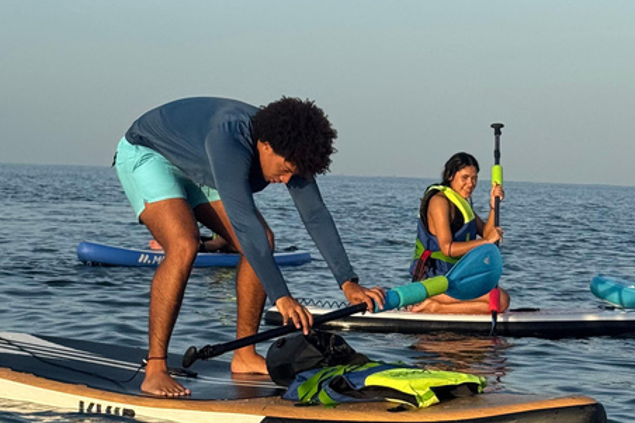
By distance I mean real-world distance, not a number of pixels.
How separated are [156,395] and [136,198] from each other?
1.17 m

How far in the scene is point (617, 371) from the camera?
27.7ft

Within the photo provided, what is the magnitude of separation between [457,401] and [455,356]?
3345 millimetres

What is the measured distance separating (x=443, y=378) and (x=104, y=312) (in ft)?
21.3

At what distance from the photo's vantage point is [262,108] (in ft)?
18.5

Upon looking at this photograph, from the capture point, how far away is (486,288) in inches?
255

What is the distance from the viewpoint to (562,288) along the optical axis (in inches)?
614

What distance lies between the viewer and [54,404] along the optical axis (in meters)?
6.27

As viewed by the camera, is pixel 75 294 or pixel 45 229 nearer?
pixel 75 294

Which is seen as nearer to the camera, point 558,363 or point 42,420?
point 42,420

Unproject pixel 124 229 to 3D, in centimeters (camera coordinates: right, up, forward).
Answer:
(-538, -50, 2892)

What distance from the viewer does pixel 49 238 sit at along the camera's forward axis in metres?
23.1

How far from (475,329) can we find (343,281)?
13.9 ft

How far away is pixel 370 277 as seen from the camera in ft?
53.6

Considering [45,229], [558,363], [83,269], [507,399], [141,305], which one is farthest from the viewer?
[45,229]

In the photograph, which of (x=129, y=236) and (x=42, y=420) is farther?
(x=129, y=236)

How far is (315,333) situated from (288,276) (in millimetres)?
10489

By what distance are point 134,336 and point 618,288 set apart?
5.97 m

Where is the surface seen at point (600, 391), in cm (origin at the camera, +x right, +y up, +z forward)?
(209, -133, 759)

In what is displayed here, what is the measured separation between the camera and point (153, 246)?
19.0 meters

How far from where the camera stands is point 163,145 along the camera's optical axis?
608 centimetres

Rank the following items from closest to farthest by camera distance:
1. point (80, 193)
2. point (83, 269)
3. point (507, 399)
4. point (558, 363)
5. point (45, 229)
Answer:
point (507, 399) < point (558, 363) < point (83, 269) < point (45, 229) < point (80, 193)

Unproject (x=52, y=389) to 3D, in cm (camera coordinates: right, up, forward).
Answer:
(-158, -106, 626)
